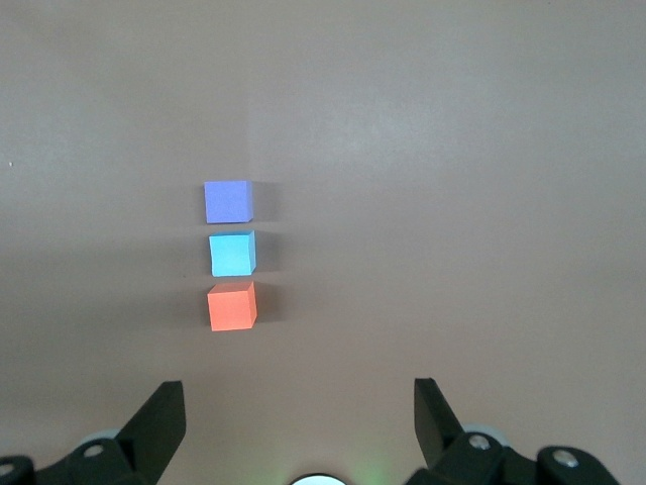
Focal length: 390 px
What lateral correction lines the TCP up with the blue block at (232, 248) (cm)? About 12.3 cm left.
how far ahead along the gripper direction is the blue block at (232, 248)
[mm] About 422 mm, forward only.
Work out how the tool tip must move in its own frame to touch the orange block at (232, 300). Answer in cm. Shift 12.6 cm left, 7.5 cm down and 42.4 cm forward.
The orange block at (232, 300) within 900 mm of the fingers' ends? yes
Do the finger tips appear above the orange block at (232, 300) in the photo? No.
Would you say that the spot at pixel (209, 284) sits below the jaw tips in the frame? No.
